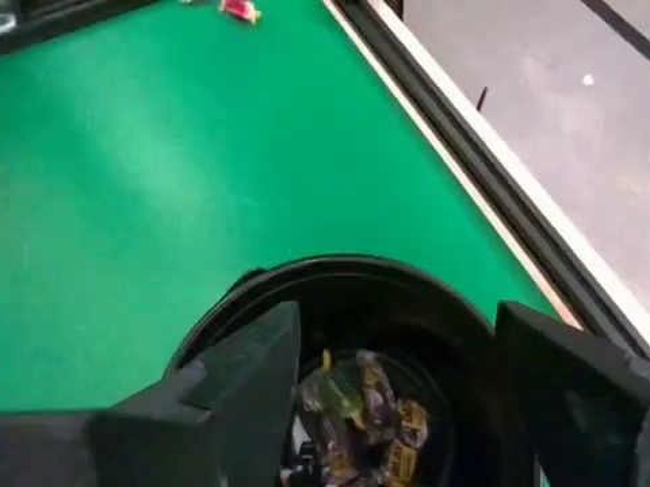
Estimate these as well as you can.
1. Looking at this photo, what's the depth of the spot at pixel (110,123)?
about 39.8 centimeters
2. Estimate depth: the spot at pixel (94,66).
about 43.0 centimeters
3. What's the camera's distance to the spot at pixel (400,167)?
about 34.6 centimeters
4. Depth of the spot at pixel (534,164) from the viewer?
about 130.5 centimeters
5. From where this photo was taken, how far away is the spot at pixel (144,267)?
about 33.3 centimeters
6. From where the camera stands, is the spot at pixel (317,430) or the spot at pixel (524,45) closer?
the spot at pixel (317,430)
7. dist the spot at pixel (144,267) to the spot at pixel (94,66)?
about 22.3 centimeters
